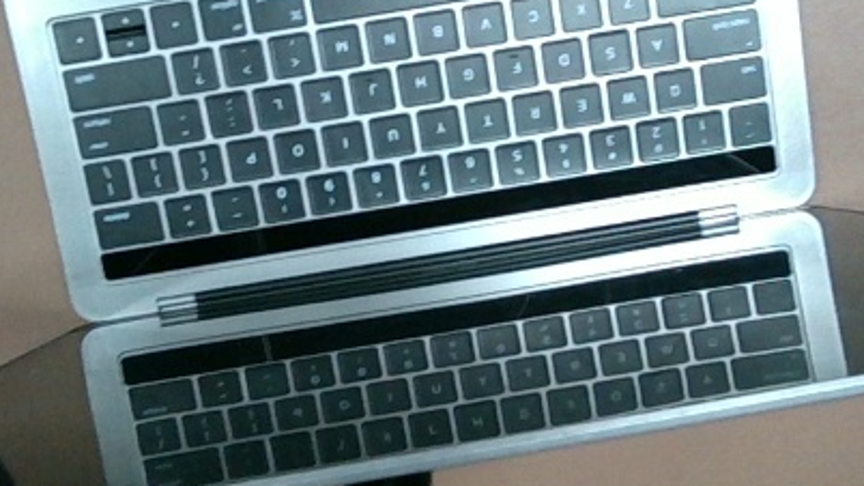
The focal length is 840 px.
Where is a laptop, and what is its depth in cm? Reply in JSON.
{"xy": [402, 7], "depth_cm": 32.1}
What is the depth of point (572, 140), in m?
0.33
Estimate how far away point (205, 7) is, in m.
0.32
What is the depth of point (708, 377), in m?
0.18
